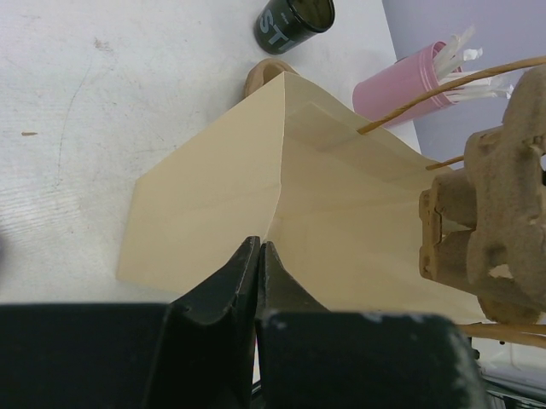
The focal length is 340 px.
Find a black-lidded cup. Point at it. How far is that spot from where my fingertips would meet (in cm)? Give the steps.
Where the fingertips would meet: pixel (259, 246), depth: about 14.9 cm
Black-lidded cup: pixel (287, 21), depth: about 45.0 cm
Ahead = object depth - fingertip depth = 45.0 - 14.9 = 30.1 cm
Right of the fingertips: about 2.6 cm
Down from the fingertips: about -26.9 cm
Distance = sqrt(ahead^2 + right^2 + down^2) = sqrt(30.1^2 + 2.6^2 + (-26.9)^2) = 40.5 cm
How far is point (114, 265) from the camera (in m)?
0.35
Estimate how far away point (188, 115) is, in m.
0.43
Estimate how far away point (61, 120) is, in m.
0.34
